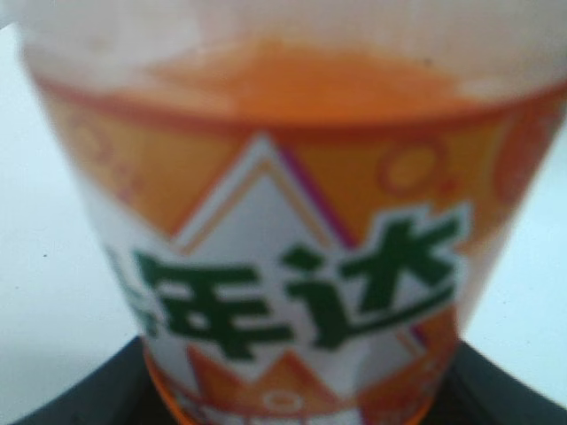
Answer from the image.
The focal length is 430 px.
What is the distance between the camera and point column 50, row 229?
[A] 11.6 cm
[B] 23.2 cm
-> [B] 23.2 cm
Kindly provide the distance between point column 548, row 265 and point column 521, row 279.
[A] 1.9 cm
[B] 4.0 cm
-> [A] 1.9 cm
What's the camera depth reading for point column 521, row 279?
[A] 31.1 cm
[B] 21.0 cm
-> [B] 21.0 cm
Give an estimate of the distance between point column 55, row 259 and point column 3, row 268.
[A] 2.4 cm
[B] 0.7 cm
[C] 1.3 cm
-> [A] 2.4 cm
